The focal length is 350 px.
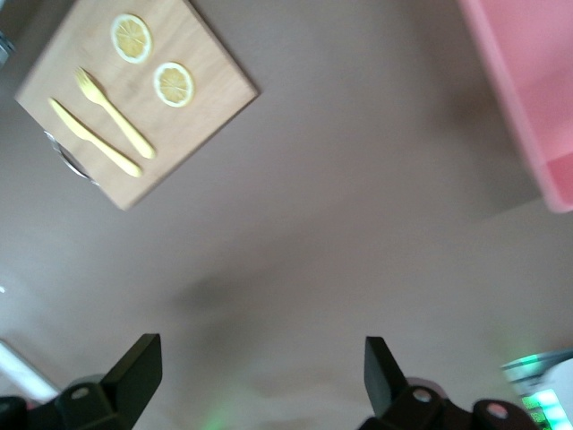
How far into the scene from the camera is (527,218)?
0.473 m

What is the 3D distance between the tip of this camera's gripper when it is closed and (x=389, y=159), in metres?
0.374

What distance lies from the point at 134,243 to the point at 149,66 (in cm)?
33.4

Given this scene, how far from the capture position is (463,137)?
0.443 metres

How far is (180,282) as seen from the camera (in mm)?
686

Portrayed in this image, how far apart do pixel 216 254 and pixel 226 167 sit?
0.174 meters

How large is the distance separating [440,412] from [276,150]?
1.456 ft

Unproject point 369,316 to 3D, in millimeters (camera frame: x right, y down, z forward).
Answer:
(144, 179, 619)

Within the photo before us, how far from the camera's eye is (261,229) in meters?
0.581

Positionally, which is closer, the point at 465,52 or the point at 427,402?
the point at 427,402

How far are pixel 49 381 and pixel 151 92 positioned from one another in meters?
0.989

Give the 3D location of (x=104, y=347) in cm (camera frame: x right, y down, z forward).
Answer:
(-46.2, 32.7, 86.1)

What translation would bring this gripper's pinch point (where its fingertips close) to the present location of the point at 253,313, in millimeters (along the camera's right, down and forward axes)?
(-58, 132, 517)

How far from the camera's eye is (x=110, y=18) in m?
0.461

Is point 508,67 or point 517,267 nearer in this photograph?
point 508,67

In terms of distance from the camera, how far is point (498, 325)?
56.7cm

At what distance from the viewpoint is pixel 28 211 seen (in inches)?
27.12

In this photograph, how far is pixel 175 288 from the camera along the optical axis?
2.290ft

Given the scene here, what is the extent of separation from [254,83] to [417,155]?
0.791ft

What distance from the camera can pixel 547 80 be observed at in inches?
15.47

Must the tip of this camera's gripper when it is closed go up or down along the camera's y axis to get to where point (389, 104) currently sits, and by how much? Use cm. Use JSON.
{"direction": "up", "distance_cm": 20.4}

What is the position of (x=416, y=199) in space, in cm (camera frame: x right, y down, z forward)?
(18.4, -2.5, 49.6)

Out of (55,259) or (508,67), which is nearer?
(508,67)

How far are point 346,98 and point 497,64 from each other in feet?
0.569

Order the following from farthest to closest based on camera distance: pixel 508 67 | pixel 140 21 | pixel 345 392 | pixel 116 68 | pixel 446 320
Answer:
1. pixel 345 392
2. pixel 446 320
3. pixel 116 68
4. pixel 140 21
5. pixel 508 67

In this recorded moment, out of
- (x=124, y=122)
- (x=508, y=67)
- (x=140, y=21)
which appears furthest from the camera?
(x=124, y=122)

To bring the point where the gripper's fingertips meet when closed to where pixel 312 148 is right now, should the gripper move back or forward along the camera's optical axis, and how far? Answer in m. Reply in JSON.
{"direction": "forward", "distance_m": 0.331}
